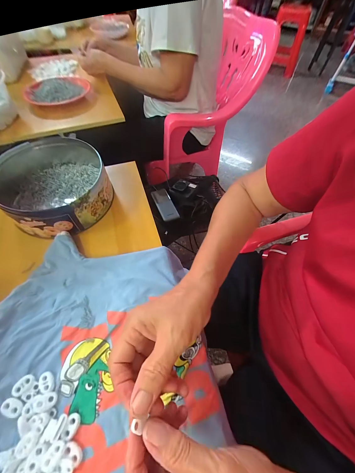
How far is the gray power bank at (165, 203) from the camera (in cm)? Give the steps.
Edge pixels: (157, 190), (172, 220)
Real size ~ 11.0 cm
Size in pixels = sqrt((172 - 157)**2 + (220 - 190)**2) = 34 px
Focal length ~ 190 px
Distance = focal length * real size / size in pixels = 190 * 11.0 / 34 = 61.5 cm
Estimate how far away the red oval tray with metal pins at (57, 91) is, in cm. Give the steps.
Edge pixels: (24, 95), (90, 86)
Real size ~ 21.6 cm
Size in pixels = sqrt((90 - 24)**2 + (95 - 86)**2) = 67 px
Distance = focal length * real size / size in pixels = 190 * 21.6 / 67 = 61.3 cm
